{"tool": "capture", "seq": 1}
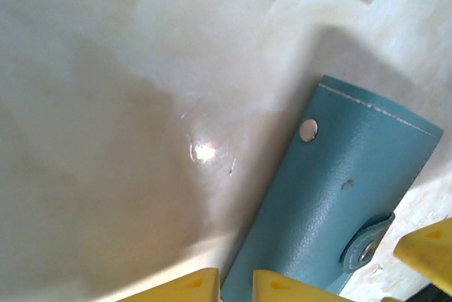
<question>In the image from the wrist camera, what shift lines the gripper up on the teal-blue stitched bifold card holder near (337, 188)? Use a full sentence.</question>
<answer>The end effector points straight at the teal-blue stitched bifold card holder near (337, 188) after shifting 2.9cm right and 3.2cm up.</answer>
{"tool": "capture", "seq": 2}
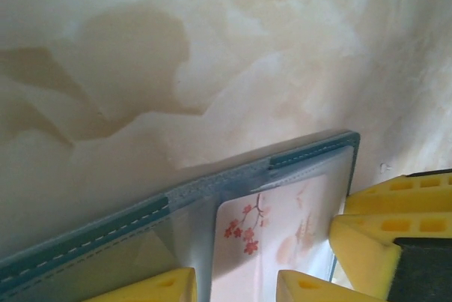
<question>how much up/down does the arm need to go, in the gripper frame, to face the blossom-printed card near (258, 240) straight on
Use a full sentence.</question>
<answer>In the wrist camera image, the vertical offset of the blossom-printed card near (258, 240) from the gripper's pointing line is 0.8cm up.</answer>
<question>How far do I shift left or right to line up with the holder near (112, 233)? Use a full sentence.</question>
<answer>Taken left-right from the claw, the holder near (112, 233) is located 3.3cm left.</answer>
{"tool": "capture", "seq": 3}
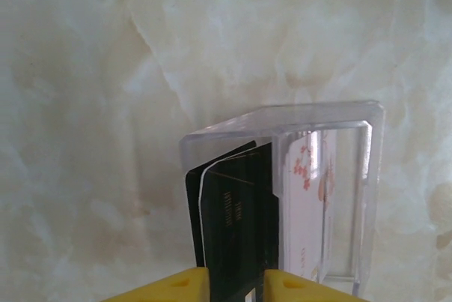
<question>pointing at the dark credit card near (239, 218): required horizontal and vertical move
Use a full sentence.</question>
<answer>Depth aside, aligning with the dark credit card near (239, 218) needs a move of 0.1cm right and 0.8cm up.</answer>
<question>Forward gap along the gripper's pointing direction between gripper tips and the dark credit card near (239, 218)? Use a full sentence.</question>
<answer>The forward distance from the fingertips along the approach axis to the dark credit card near (239, 218) is 2.5cm.</answer>
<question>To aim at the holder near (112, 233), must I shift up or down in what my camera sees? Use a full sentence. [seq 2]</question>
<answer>For pointing at the holder near (112, 233), the required shift in the wrist image is up.</answer>
